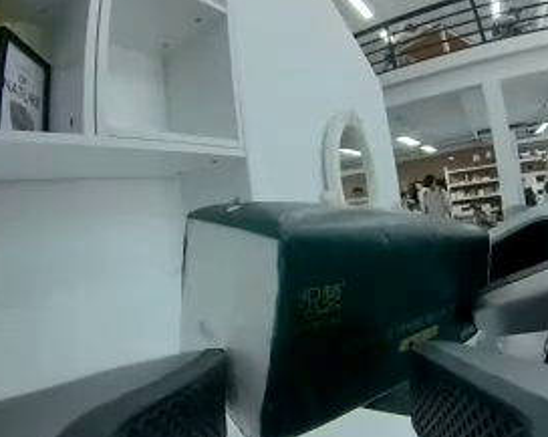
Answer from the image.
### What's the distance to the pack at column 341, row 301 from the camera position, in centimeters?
10.2 cm.

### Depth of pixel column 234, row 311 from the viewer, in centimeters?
10.8 cm.

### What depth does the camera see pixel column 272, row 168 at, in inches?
40.9 in.

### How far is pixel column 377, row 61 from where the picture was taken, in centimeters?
384.2 cm.

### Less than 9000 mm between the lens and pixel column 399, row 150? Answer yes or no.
Yes.

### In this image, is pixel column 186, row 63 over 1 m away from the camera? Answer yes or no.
No.

